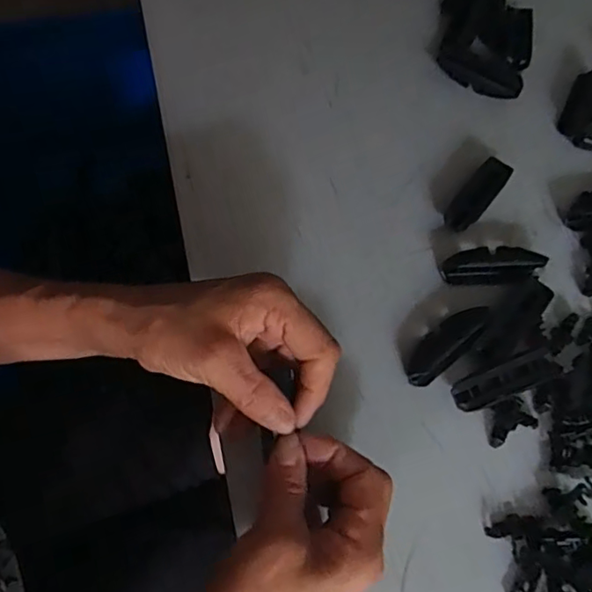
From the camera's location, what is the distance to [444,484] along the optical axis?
0.35 metres

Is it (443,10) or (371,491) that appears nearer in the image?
(371,491)

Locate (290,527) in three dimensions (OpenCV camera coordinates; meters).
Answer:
(-0.003, 0.106, 0.258)

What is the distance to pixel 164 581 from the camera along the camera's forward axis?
41.2cm

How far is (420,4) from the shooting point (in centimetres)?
50.2

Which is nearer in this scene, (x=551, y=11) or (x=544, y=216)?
(x=544, y=216)

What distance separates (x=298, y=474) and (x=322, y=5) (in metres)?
0.42

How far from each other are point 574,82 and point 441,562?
0.39 metres

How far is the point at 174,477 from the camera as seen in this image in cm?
45.4

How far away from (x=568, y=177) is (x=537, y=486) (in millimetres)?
237

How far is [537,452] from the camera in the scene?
361 millimetres

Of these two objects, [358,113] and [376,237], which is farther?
[358,113]

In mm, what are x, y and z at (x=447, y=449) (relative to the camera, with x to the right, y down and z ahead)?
(96, 98, 361)

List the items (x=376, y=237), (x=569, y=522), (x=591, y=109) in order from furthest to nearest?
(x=591, y=109), (x=376, y=237), (x=569, y=522)

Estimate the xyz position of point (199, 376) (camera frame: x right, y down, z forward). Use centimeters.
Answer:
(-4.7, 3.9, 27.1)

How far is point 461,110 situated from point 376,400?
25.2cm

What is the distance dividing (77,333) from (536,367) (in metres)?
0.28

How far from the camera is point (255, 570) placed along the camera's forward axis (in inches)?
9.67

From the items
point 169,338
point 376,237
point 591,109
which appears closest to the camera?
point 169,338

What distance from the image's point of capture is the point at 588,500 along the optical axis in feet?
1.14

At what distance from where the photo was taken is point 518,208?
0.43 meters

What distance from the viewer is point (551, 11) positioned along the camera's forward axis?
1.638 ft

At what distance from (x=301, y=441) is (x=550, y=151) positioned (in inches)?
12.48
